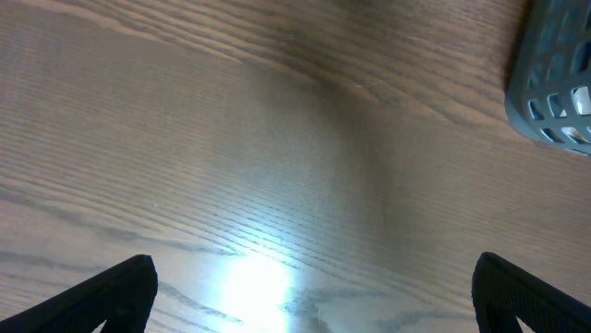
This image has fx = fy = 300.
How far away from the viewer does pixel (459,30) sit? 29.2 centimetres
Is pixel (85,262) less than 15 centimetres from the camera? No
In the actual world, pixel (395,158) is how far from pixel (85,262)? 33.0 centimetres
